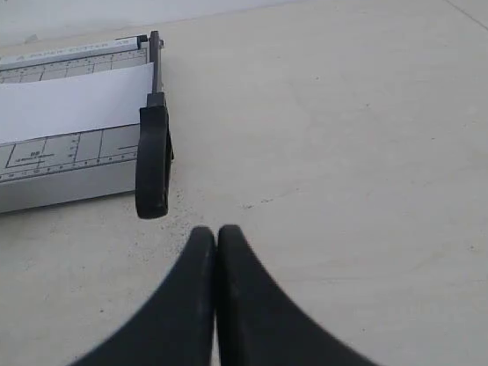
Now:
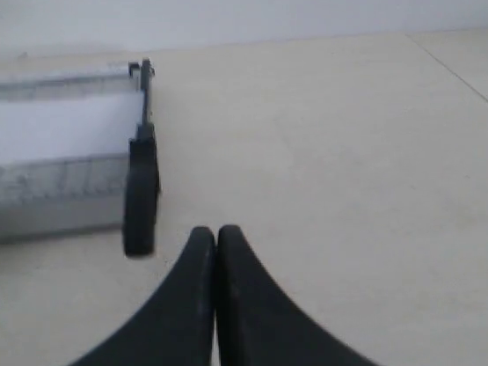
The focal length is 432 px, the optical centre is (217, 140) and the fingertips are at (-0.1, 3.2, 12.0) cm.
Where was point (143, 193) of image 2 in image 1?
[155, 158]
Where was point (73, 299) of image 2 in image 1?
[89, 261]
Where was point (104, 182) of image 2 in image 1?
[117, 151]
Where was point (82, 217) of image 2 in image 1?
[96, 185]
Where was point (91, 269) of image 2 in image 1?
[106, 233]
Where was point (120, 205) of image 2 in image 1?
[134, 171]
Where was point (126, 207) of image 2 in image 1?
[137, 171]
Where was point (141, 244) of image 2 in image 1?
[154, 206]
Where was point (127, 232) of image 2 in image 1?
[139, 195]
